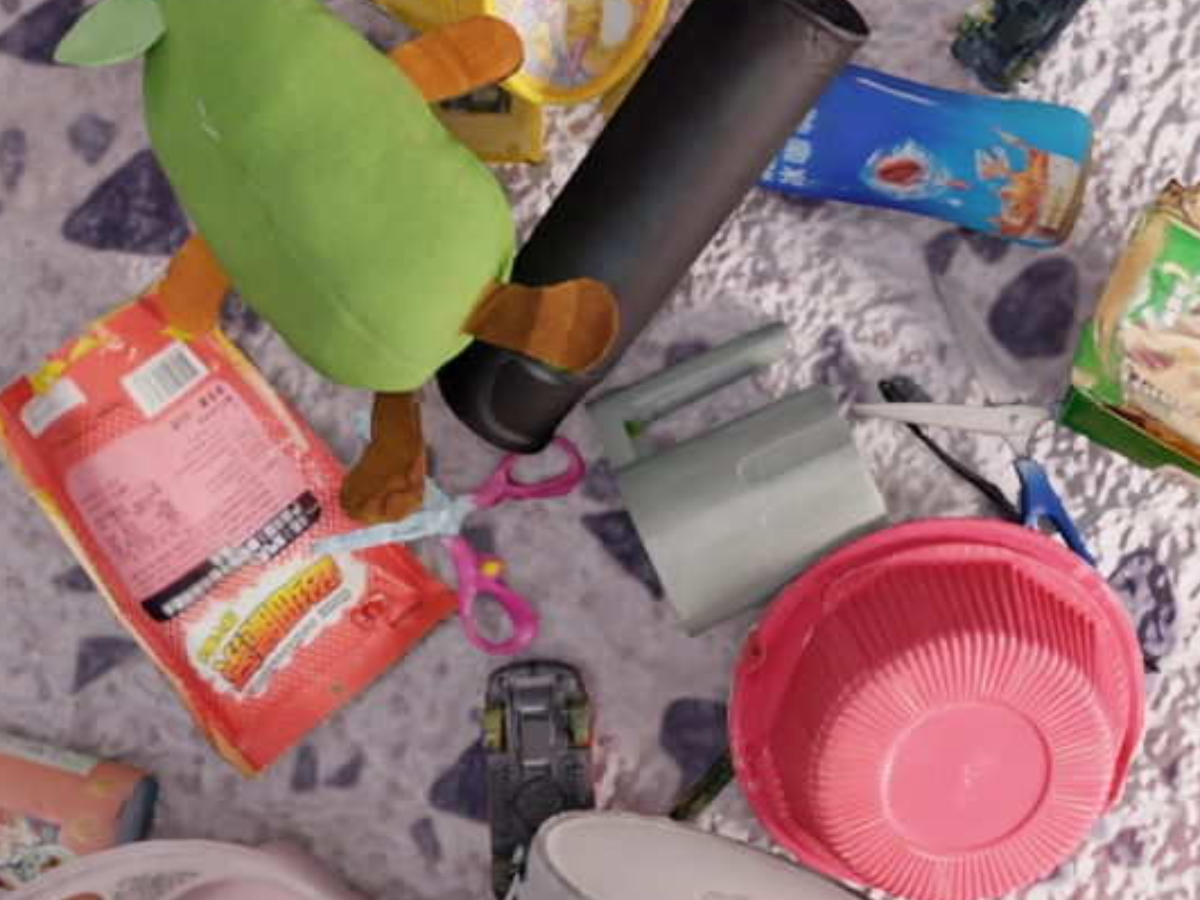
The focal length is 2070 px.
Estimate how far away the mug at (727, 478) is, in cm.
93.6
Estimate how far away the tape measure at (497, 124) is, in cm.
94.9
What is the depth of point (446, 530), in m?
0.94
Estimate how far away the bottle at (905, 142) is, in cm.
93.2
